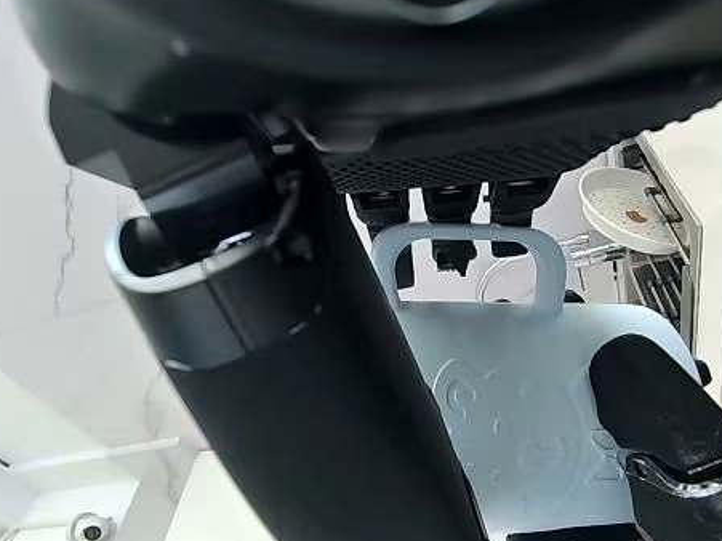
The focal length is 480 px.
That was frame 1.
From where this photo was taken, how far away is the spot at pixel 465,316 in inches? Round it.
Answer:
6
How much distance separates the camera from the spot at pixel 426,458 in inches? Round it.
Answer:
3
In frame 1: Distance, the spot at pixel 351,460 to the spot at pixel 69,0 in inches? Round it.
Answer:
3
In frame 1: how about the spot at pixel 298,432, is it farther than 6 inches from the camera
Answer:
no
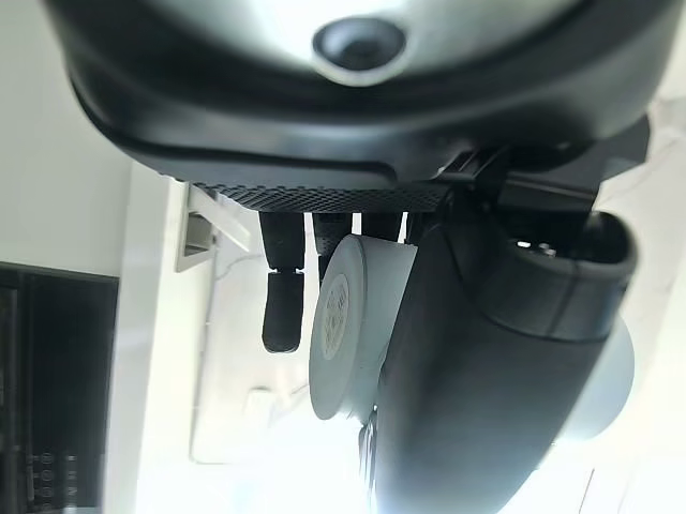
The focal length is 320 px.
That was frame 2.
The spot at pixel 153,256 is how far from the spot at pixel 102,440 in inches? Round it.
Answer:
10
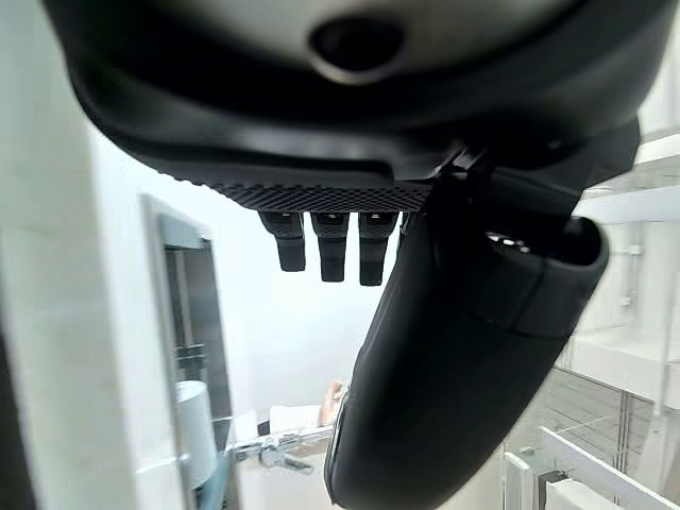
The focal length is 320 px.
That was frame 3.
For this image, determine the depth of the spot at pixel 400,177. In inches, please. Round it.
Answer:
3
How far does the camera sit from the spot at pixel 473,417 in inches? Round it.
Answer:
3
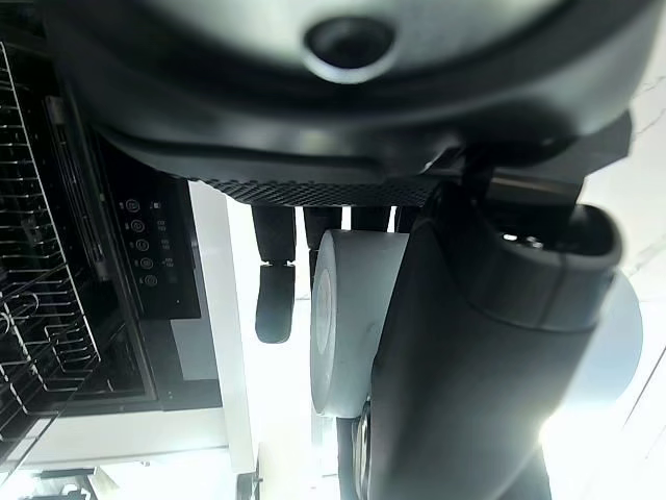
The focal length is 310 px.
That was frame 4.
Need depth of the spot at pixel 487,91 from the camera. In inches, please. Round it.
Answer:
2
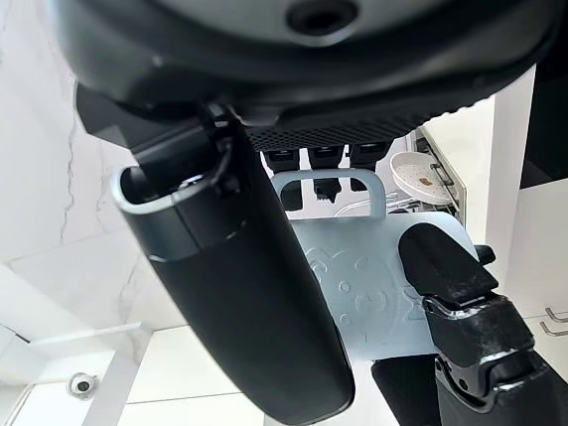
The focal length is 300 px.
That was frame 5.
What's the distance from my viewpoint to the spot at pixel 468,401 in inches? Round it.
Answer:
4
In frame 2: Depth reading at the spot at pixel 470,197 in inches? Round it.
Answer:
3
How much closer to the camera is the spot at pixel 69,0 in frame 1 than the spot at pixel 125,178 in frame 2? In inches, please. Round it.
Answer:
13
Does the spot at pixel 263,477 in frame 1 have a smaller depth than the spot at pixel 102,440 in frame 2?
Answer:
yes
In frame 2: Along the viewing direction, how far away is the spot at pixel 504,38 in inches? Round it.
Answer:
2
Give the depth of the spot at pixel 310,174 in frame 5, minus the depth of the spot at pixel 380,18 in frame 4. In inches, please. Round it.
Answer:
3
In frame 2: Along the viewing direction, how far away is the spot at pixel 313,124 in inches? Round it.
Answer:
2
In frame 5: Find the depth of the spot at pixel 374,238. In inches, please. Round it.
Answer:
5
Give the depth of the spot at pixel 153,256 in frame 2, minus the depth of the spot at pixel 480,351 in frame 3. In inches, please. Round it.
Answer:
12
